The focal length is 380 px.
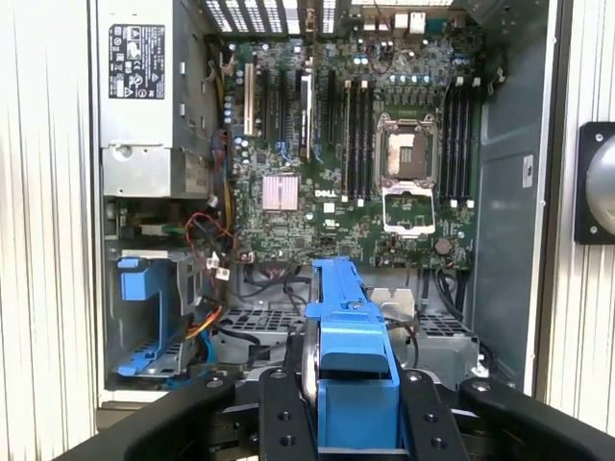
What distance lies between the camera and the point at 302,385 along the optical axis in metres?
0.107

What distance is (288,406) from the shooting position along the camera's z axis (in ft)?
0.308

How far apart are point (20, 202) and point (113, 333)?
28.9 cm

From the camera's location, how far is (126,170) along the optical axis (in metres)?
0.342

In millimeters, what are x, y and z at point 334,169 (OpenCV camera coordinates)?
(35, -84, 481)

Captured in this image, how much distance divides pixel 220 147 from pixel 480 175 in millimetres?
321

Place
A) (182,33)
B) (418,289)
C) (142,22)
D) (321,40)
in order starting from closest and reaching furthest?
(142,22) → (182,33) → (321,40) → (418,289)

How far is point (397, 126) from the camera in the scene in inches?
18.70

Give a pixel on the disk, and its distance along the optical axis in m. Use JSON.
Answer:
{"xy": [347, 318], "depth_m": 0.120}

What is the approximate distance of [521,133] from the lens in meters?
0.381

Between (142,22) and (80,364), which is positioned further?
(80,364)

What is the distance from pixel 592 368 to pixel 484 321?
20.6 centimetres

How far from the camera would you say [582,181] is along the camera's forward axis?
1.631 feet

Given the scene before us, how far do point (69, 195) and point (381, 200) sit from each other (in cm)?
42.0

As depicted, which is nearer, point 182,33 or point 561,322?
point 182,33

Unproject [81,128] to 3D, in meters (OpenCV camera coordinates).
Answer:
(-0.307, -0.147, 0.513)

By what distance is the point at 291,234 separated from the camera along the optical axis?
49.0cm

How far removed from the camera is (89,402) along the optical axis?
53.6 cm
